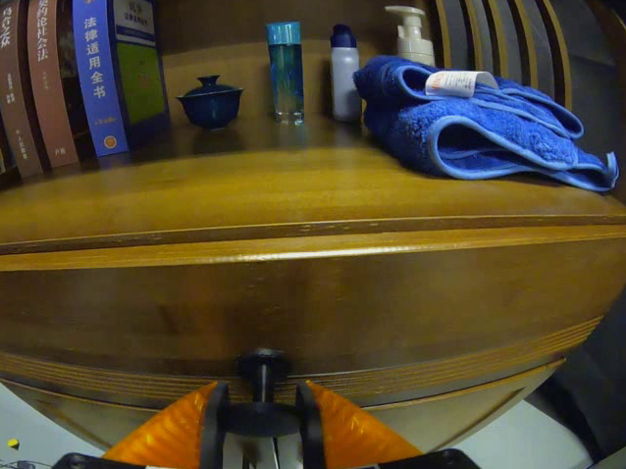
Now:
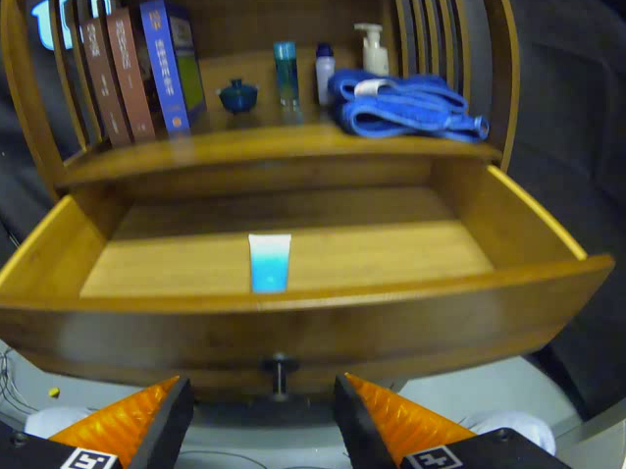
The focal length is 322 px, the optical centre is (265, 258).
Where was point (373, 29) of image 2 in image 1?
[412, 13]
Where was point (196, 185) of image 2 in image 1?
hidden
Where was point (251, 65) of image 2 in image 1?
[235, 61]
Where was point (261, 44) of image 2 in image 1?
[251, 33]
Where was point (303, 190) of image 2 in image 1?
hidden
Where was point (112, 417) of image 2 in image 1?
on the gripper
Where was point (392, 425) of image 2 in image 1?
on the gripper
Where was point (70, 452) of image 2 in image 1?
on the gripper
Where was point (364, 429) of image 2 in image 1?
on the gripper
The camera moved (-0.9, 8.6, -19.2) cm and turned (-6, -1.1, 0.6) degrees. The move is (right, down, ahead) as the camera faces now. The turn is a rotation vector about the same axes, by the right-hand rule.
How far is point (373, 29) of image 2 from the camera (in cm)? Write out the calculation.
Same point in image 1: (412, 13)
Lens distortion: too large to triangulate
Depth by eye ≈ 41.1 cm
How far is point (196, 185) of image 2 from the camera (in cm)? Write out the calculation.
Same point in image 1: hidden, so can't triangulate
Depth by eye ≈ 50.5 cm
